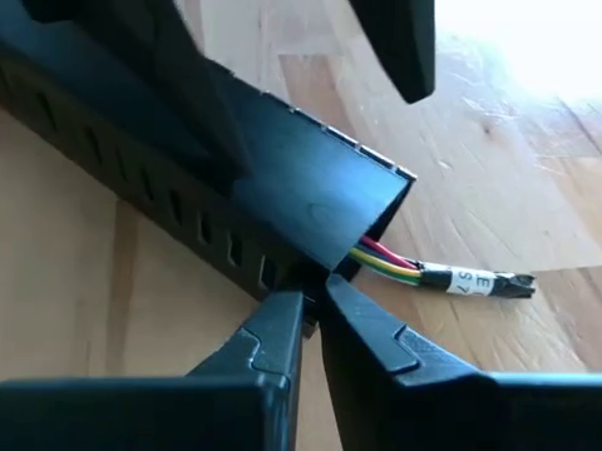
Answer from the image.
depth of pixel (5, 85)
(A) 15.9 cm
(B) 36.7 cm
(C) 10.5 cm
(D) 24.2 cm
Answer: (A) 15.9 cm
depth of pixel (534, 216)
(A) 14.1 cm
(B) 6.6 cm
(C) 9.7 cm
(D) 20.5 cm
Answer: (D) 20.5 cm
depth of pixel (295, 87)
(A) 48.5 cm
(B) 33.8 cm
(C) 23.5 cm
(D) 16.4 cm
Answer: (C) 23.5 cm
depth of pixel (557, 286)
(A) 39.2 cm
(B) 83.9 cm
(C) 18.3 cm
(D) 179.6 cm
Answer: (C) 18.3 cm
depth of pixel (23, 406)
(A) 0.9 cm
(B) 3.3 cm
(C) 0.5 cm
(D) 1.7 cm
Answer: (B) 3.3 cm
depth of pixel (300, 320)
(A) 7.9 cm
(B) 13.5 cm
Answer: (A) 7.9 cm
